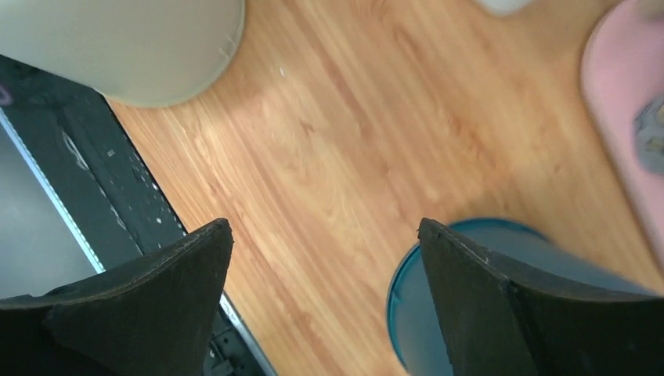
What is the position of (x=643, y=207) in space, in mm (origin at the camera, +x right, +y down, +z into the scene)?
(368, 26, 389)

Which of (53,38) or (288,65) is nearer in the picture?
(53,38)

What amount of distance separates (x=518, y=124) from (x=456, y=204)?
0.405ft

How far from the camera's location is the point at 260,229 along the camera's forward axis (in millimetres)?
431

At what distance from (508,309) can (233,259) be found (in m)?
0.400

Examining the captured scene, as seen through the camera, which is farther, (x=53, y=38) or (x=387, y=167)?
(x=387, y=167)

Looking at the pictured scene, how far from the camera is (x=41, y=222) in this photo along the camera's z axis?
0.436 meters

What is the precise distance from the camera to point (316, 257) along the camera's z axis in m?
0.431

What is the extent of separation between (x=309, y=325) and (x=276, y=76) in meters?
0.321

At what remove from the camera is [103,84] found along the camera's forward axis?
1.068 feet

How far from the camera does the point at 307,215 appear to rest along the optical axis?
42.8cm

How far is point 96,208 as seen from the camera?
431mm

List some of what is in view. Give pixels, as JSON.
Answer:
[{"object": "teal bucket", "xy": [413, 313]}]

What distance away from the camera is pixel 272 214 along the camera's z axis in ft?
1.408

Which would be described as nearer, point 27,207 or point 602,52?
point 602,52

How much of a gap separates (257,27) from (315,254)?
0.293 meters

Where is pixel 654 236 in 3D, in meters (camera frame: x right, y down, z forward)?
(0.385, 0.060, 0.394)

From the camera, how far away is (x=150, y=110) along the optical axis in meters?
0.426
